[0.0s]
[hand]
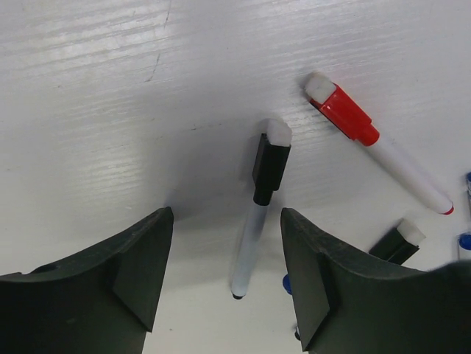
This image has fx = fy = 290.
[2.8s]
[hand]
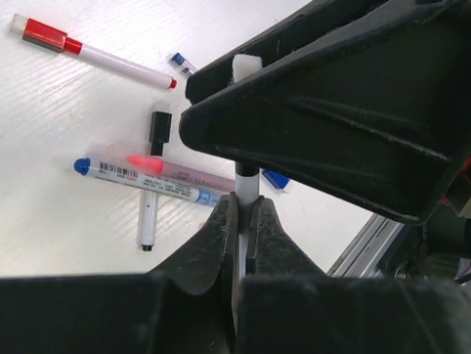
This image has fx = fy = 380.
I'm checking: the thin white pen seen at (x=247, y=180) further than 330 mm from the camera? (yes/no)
No.
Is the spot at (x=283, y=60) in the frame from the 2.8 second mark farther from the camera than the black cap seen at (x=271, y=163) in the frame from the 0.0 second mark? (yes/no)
No.
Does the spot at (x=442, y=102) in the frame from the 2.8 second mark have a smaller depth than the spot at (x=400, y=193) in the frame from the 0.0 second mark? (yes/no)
Yes.
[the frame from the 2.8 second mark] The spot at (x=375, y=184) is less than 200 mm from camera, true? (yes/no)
Yes.
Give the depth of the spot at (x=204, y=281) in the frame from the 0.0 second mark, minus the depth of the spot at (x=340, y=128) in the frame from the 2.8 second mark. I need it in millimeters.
67 mm.
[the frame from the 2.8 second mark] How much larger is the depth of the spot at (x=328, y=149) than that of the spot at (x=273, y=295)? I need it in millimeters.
80 mm.
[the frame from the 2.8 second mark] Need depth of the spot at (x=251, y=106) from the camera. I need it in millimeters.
109 mm.
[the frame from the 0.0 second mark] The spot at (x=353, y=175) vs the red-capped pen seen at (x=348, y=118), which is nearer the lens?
The red-capped pen seen at (x=348, y=118).
